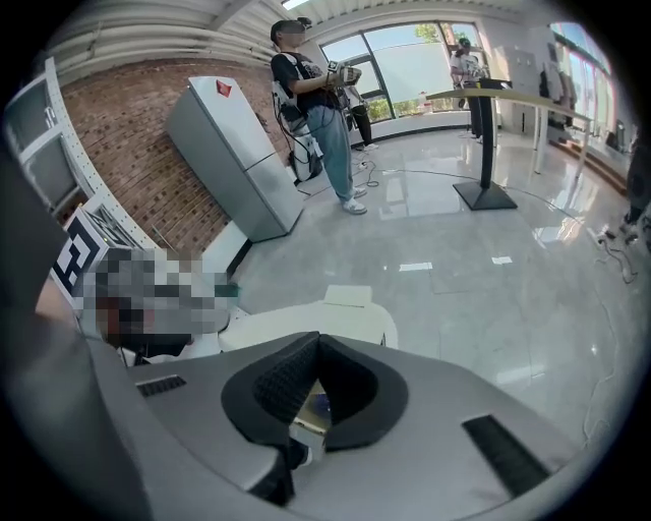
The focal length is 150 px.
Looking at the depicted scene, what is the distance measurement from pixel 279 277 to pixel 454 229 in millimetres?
1173

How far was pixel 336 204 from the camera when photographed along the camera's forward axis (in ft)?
4.797

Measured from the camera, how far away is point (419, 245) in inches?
30.06

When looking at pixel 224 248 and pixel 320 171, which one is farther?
pixel 320 171

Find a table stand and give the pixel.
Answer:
(486, 154)

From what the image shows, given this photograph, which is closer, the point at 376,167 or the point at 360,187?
the point at 360,187

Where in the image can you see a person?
(317, 97)

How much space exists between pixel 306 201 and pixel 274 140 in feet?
4.527

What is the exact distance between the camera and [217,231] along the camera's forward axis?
1317 mm

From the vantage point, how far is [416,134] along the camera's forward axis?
2.296m

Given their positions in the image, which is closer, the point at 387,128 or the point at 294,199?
the point at 294,199

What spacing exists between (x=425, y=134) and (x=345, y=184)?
9.115ft

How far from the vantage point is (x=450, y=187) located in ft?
3.107

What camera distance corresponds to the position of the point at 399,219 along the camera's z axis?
961mm

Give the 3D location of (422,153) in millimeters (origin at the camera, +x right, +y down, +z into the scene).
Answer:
(1328, -1394, 1572)

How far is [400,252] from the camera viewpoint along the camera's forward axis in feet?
2.593

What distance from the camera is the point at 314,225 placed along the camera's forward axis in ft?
4.422

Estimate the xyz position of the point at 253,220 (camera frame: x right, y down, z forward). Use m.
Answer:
(-0.632, -0.361, 1.343)

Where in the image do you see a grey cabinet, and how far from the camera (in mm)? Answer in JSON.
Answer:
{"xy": [229, 154], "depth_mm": 870}

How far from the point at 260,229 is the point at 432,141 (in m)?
2.823
